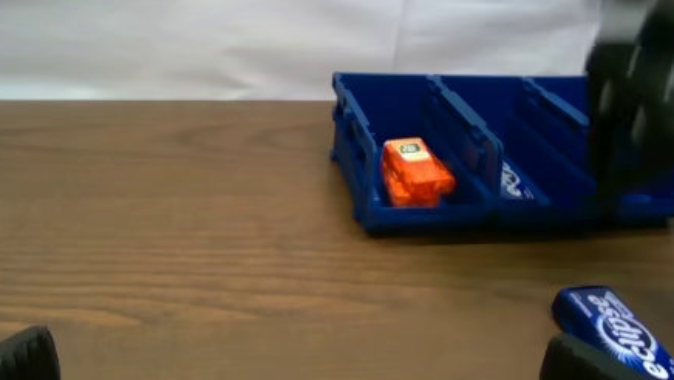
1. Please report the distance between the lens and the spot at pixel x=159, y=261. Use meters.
0.353 m
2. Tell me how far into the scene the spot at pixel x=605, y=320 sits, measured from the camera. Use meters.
0.320 m
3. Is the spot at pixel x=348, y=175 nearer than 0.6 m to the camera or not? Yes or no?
yes
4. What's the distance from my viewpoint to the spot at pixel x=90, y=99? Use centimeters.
57.0 cm
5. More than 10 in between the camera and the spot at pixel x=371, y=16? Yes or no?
yes
